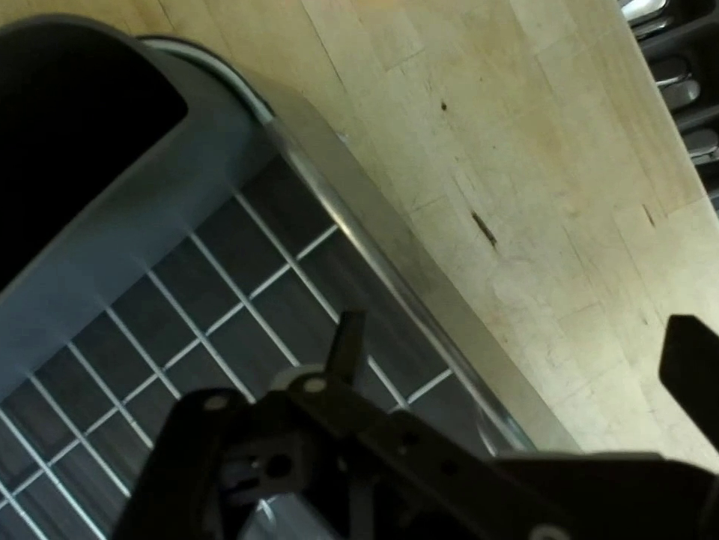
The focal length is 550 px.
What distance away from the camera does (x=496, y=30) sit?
0.271 meters

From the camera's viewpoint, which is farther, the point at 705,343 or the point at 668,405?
the point at 668,405

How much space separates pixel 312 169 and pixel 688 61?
35.5 centimetres

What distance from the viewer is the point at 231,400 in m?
0.110

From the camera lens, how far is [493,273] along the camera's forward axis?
287 millimetres

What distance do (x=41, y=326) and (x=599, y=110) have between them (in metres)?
0.264

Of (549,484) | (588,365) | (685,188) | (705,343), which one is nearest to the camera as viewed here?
(549,484)

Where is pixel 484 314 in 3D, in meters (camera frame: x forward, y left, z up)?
(0.291, -0.067, -0.024)

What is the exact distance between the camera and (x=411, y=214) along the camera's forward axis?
11.57 inches

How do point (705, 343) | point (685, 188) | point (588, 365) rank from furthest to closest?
1. point (588, 365)
2. point (685, 188)
3. point (705, 343)

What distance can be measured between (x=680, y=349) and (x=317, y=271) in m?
0.165

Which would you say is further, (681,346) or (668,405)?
(668,405)

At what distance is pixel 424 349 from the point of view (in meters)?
0.260

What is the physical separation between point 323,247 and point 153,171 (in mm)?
118

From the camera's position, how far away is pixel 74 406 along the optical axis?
30.5cm

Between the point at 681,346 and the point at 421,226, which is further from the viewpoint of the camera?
the point at 421,226

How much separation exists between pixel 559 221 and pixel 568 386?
88 mm

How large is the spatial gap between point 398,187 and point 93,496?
0.235 meters

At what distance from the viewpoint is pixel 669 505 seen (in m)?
0.081

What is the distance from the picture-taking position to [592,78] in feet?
0.860

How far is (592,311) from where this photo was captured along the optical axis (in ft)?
0.909

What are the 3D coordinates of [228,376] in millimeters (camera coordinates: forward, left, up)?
(283, 66, -54)

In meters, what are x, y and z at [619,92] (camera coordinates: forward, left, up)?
(0.260, -0.128, 0.087)
